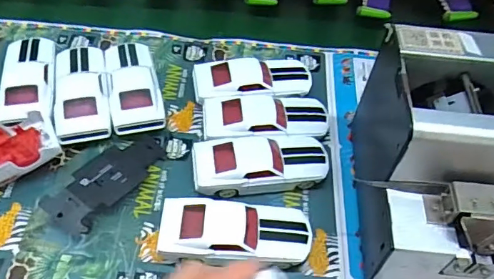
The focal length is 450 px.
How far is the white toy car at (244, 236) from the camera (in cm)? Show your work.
Edges: (159, 227), (312, 237)
Actual size ≈ 13.3 cm
Size in pixels = √((312 − 159)² + (237 − 227)²) = 153 px
Depth = focal length × actual size / size in pixels = 450 × 13.3 / 153 = 39.1 cm
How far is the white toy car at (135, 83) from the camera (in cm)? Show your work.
Edges: (125, 42), (140, 132)
Actual size ≈ 9.8 cm
Size in pixels = √((140 − 125)² + (132 − 42)²) = 91 px
Depth = focal length × actual size / size in pixels = 450 × 9.8 / 91 = 48.5 cm
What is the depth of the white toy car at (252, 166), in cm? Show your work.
Edges: (193, 169), (329, 160)
Actual size ≈ 13.2 cm
Size in pixels = √((329 − 193)² + (169 − 160)²) = 136 px
Depth = focal length × actual size / size in pixels = 450 × 13.2 / 136 = 43.7 cm
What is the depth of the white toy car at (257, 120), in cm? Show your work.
Edges: (203, 118), (328, 116)
Actual size ≈ 13.0 cm
Size in pixels = √((328 − 203)² + (118 − 116)²) = 125 px
Depth = focal length × actual size / size in pixels = 450 × 13.0 / 125 = 46.8 cm
